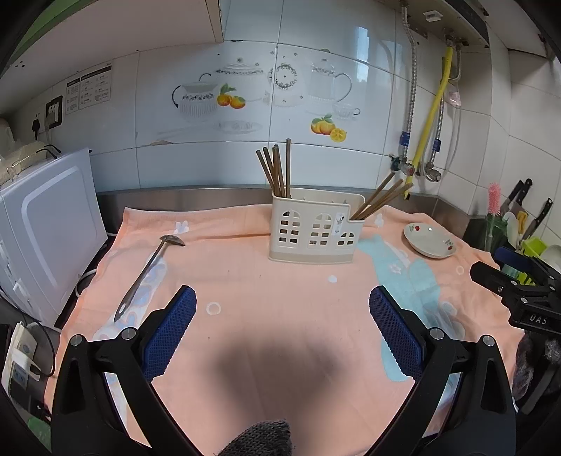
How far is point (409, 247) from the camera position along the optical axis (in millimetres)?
551

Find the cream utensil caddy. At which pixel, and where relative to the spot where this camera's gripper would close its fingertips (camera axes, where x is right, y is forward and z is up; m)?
(313, 230), offset (0.061, 0.291, 0.028)

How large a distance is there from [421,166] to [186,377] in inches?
31.17

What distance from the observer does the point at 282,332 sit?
0.30 m

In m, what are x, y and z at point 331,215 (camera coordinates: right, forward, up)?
(0.094, 0.406, 0.022)

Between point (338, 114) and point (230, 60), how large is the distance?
0.29 m

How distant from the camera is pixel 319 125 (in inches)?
19.13

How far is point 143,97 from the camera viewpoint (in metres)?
0.36

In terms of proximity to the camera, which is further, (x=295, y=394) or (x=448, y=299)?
(x=448, y=299)

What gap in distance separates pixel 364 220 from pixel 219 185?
1.139 feet

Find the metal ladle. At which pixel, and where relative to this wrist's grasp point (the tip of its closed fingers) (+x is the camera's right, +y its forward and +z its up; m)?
(139,279), offset (-0.268, 0.201, -0.065)

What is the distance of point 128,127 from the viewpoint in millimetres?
380

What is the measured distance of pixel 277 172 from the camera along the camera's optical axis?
35.6 cm

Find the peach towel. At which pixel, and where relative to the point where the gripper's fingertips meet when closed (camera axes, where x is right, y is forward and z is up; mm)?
[280, 309], offset (-3, 213, -103)

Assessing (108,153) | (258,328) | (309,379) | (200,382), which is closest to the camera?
(200,382)

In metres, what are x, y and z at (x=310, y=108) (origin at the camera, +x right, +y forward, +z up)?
(0.066, 0.460, 0.284)

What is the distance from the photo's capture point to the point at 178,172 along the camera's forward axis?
471 mm

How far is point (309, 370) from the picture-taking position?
9.66 inches

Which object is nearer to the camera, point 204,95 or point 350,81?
point 204,95

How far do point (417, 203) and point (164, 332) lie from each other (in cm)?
77.8
